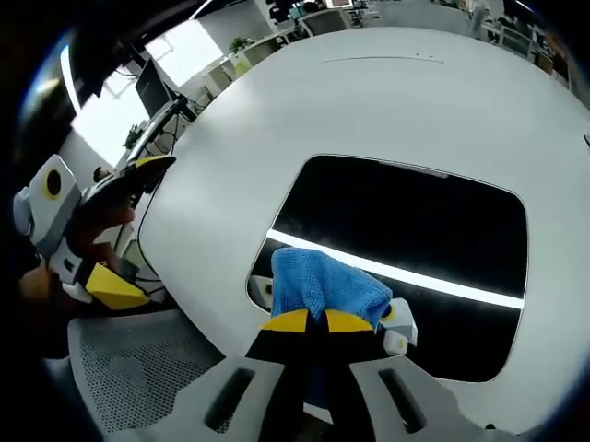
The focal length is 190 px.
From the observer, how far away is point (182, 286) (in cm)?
20.4

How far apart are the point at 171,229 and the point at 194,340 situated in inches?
7.48

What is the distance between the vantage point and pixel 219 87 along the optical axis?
10.951 feet

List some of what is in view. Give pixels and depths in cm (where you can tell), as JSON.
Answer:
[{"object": "blue cloth", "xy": [323, 281], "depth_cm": 11.5}, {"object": "grey mesh chair", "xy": [138, 368]}, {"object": "mirror", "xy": [415, 216]}]

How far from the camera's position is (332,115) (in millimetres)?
235

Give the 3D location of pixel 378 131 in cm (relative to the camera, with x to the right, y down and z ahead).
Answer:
(8.4, -10.5, 19.1)

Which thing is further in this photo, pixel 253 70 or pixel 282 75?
pixel 253 70

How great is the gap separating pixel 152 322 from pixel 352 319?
0.220 metres

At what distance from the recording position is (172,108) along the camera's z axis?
0.510m

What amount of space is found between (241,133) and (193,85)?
4.809 metres

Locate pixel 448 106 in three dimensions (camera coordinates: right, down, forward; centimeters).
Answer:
(19.4, -15.8, 17.1)

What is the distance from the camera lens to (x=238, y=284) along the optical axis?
6.73 inches

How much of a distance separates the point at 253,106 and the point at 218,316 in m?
0.403

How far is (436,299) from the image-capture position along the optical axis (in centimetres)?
10.1

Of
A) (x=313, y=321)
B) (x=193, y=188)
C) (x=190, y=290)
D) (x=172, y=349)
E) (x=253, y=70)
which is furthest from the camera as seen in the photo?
(x=253, y=70)

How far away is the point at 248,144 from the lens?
280 mm

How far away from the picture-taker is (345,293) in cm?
10.6

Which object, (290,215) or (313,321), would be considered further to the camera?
(290,215)
